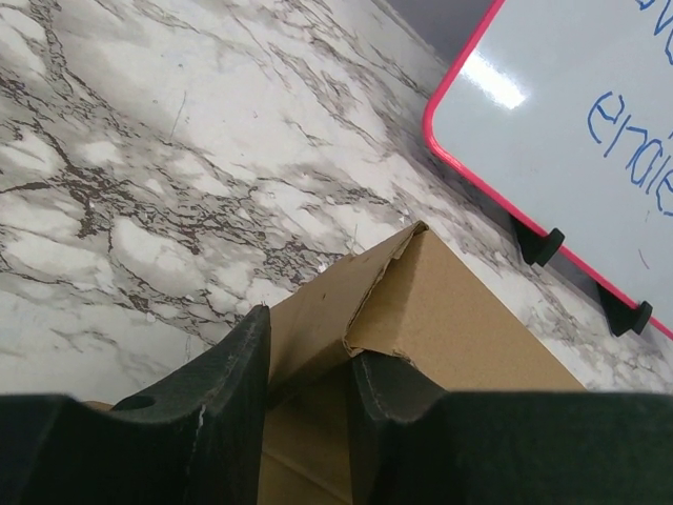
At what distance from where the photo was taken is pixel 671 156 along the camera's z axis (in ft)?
1.271

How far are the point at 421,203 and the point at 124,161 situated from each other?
196mm

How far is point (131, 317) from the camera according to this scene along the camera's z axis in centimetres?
15.8

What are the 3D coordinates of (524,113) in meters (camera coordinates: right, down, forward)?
(0.135, -0.100, 0.330)

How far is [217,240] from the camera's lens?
7.65 inches

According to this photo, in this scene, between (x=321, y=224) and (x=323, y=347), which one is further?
(x=321, y=224)

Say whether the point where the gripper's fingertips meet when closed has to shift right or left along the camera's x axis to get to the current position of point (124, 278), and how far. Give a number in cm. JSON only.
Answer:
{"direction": "left", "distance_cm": 6.6}

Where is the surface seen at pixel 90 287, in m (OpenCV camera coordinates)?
(-0.084, 0.012, 0.153)

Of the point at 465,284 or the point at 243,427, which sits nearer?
the point at 243,427

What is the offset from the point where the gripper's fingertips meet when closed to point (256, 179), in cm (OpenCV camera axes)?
(-3.0, -5.7, 7.6)

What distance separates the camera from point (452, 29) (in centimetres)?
46.5

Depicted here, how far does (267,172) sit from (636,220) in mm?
339

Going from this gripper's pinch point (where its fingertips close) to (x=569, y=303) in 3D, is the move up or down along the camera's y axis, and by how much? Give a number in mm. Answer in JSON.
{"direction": "down", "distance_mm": 25}

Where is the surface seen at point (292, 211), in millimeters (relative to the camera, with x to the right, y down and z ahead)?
(-22, -21, 232)

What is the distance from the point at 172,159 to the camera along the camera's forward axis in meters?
0.198

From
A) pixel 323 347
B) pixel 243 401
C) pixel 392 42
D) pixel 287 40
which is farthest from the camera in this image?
pixel 392 42

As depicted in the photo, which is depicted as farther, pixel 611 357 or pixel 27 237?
pixel 611 357

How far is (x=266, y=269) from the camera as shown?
0.205 meters

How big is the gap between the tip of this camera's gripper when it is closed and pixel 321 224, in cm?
9.9

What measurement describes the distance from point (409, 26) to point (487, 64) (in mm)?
170

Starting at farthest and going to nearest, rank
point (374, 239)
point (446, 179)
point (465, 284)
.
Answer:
point (446, 179)
point (374, 239)
point (465, 284)

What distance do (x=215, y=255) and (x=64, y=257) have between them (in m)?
0.057

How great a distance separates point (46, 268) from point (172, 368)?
5.3 cm

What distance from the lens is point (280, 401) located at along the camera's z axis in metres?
0.129

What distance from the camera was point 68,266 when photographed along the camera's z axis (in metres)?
0.151

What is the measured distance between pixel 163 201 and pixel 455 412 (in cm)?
17.4

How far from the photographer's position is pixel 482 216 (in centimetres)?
36.9
